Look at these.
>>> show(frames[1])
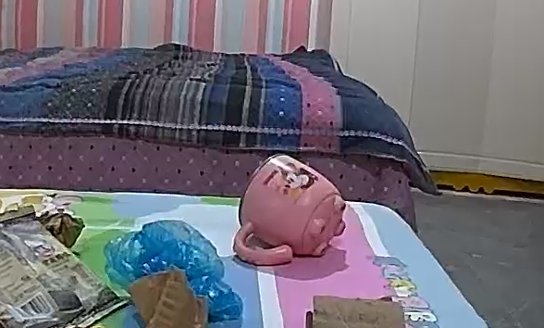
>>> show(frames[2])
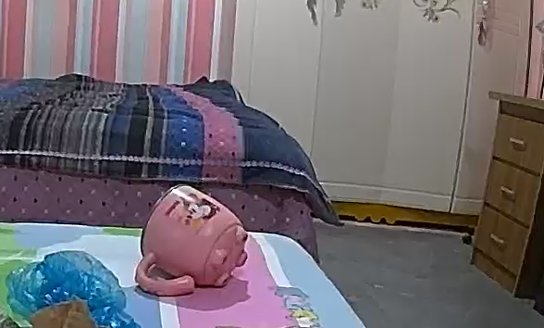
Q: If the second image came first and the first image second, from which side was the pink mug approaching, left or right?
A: left
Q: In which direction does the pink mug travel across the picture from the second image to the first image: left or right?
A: right
